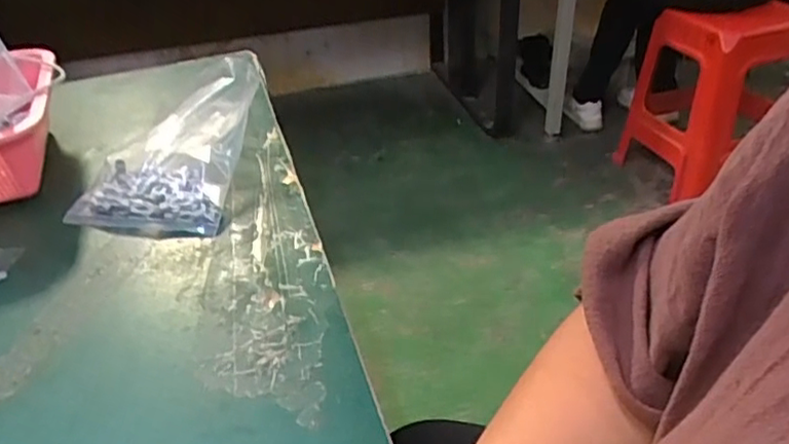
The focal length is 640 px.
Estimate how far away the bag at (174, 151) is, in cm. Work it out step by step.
Edge pixels: (225, 56), (178, 233)
Physical size ≈ 16.9 cm
Size in the image = sqrt((225 - 178)^2 + (233 - 56)^2) = 183 px
Distance = focal length * physical size / size in the image = 640 * 16.9 / 183 = 59.1 cm
